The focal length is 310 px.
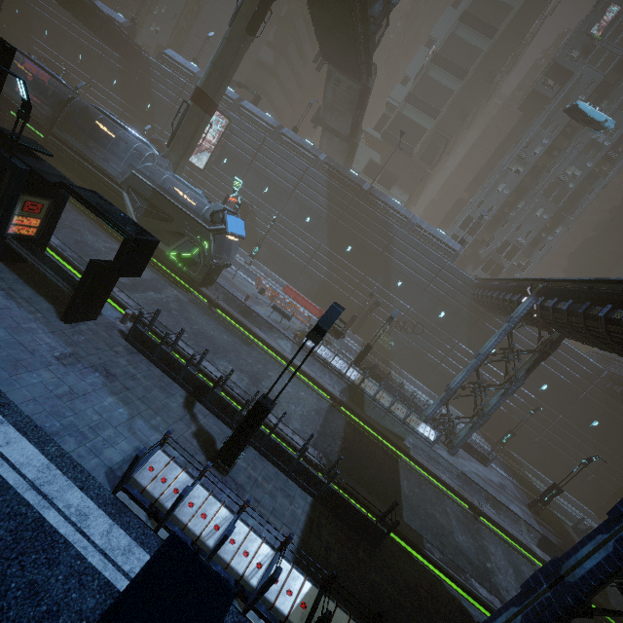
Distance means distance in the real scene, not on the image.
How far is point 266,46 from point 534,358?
183 feet

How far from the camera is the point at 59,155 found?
20422 millimetres

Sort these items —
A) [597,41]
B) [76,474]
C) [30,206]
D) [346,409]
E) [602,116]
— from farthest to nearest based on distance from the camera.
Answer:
[597,41], [602,116], [346,409], [30,206], [76,474]

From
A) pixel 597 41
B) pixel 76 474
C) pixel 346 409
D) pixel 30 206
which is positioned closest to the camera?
pixel 76 474

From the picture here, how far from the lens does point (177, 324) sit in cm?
1619

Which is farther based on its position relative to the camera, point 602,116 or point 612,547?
point 602,116

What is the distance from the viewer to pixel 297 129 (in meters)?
36.8

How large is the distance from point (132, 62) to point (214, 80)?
977 inches

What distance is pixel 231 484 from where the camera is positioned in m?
8.62

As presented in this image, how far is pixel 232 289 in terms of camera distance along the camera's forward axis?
887 inches

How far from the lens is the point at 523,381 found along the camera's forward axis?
19.3 m

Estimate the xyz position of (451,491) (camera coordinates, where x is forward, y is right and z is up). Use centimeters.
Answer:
(1814, 813, -1046)

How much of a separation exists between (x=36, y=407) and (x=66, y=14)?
183 ft

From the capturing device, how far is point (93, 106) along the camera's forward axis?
20672 millimetres

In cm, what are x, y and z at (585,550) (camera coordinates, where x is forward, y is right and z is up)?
(765, 673, -587)

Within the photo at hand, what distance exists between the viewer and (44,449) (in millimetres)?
6578

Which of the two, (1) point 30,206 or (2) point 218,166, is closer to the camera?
(1) point 30,206

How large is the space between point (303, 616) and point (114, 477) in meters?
4.99

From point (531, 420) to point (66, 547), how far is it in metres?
38.2

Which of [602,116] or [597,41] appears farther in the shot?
[597,41]

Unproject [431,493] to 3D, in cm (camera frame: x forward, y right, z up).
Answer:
(1731, 668, -1009)

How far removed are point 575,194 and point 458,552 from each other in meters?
48.2

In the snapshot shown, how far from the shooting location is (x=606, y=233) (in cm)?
5103
